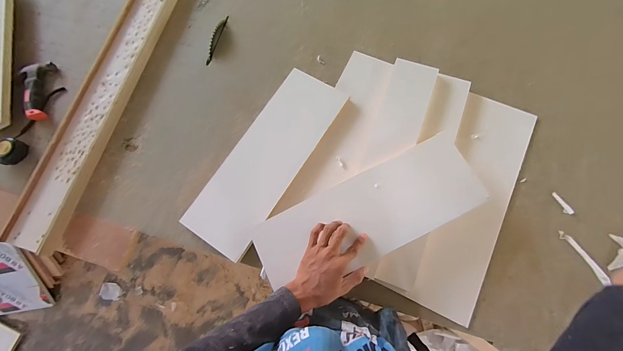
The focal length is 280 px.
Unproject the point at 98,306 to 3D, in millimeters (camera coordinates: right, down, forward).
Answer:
(-1003, 618, 1309)

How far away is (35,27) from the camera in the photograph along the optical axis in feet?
2.425

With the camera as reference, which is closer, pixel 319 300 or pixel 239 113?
pixel 319 300

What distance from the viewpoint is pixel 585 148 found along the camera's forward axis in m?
0.596

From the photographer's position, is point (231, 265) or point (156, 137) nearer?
point (156, 137)

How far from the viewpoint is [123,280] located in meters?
1.314

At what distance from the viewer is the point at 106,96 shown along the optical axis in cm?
67.5

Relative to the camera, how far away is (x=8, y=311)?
130.4cm

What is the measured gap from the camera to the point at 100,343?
1.271 meters

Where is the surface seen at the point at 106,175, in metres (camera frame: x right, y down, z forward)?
(-0.478, 0.001, 0.648)

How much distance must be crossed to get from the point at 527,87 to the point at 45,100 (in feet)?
3.817

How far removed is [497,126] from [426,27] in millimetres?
305

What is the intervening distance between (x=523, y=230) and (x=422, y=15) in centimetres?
55.8

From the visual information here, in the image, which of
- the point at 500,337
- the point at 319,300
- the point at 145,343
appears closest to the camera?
the point at 319,300

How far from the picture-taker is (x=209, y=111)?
68.2cm

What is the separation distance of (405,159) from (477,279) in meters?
0.276

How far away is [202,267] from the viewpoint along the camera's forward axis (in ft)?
4.362

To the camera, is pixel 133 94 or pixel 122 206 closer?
pixel 122 206

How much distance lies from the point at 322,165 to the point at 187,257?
104.5 cm

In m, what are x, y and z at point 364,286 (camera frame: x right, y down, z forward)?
(0.107, 0.223, 0.560)

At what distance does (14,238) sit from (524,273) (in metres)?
1.062

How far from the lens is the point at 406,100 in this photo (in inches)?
24.47

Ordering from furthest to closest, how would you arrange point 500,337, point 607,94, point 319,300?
1. point 607,94
2. point 500,337
3. point 319,300
